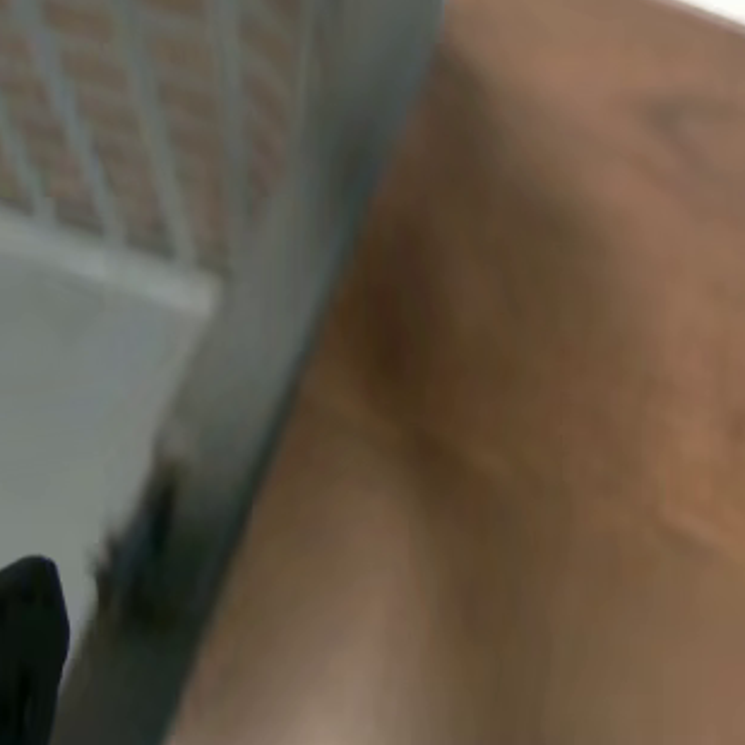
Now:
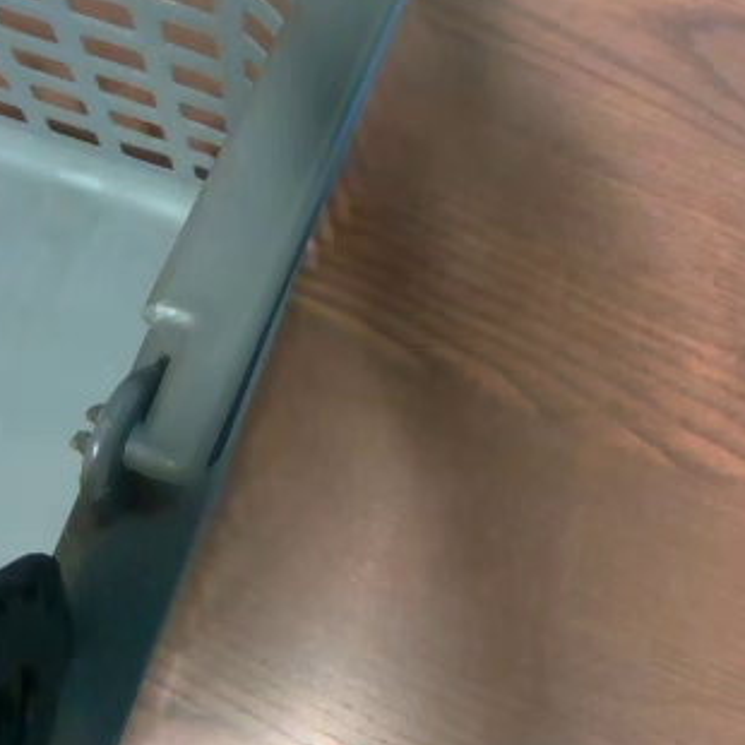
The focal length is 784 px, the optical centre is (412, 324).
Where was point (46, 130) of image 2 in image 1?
[54, 222]
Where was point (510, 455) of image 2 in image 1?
[504, 531]
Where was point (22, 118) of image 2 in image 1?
[31, 211]
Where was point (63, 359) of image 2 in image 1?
[68, 439]
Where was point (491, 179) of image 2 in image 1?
[483, 259]
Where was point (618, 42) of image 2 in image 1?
[604, 126]
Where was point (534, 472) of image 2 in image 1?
[528, 547]
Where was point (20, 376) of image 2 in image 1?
[25, 455]
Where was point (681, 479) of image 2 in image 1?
[672, 554]
